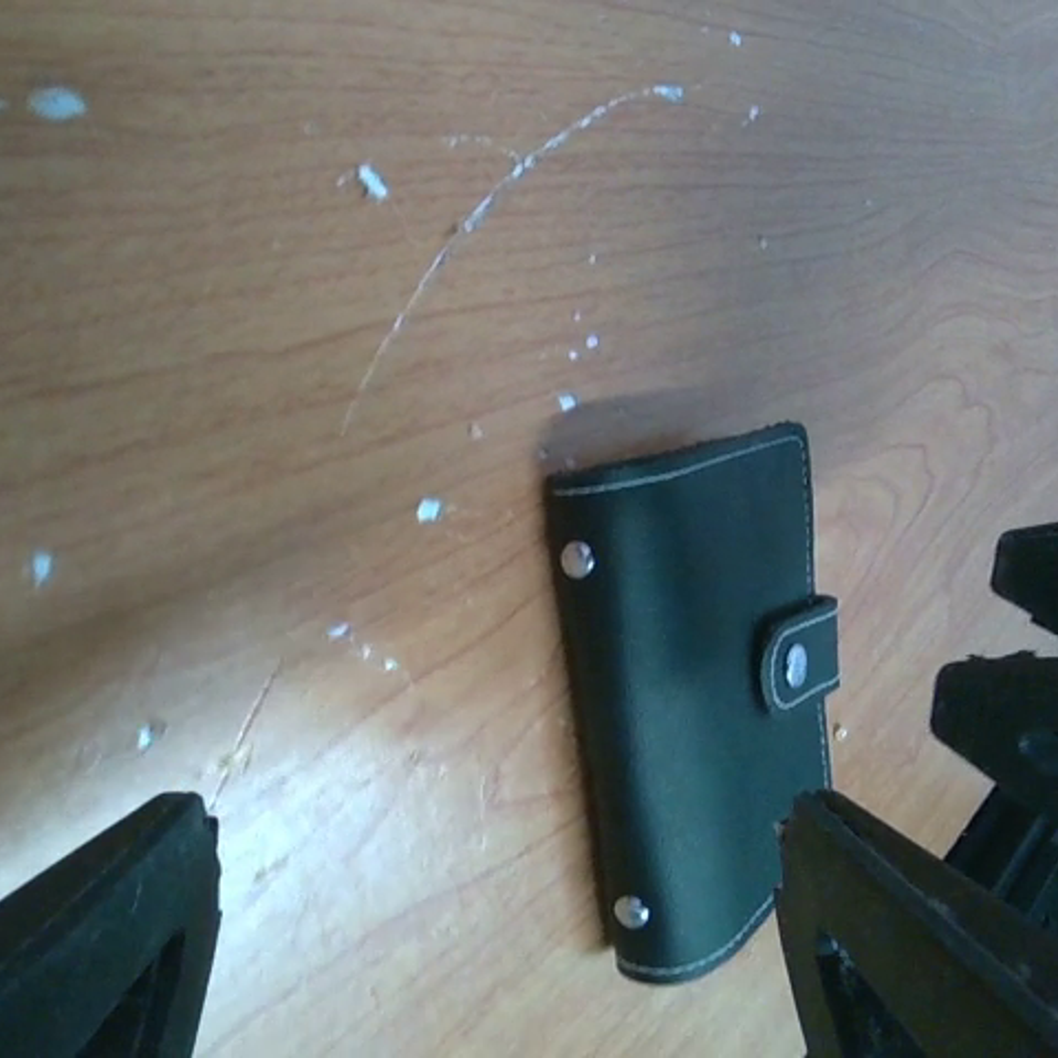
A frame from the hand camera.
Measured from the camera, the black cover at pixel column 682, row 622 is 17 cm away.
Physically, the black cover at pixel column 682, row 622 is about 11 cm in length.
